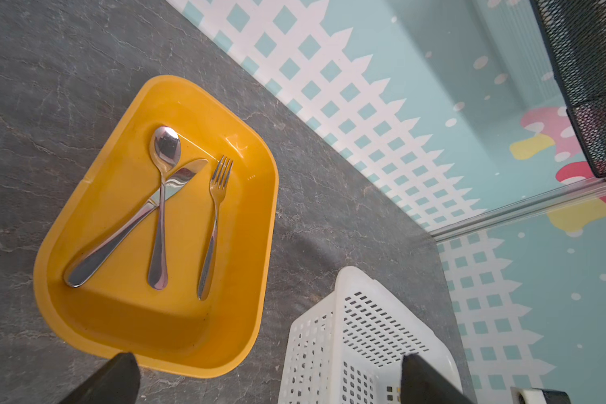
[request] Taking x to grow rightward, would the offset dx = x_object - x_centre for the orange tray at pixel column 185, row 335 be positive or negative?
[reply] negative
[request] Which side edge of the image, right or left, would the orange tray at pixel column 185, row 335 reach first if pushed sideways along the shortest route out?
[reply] left
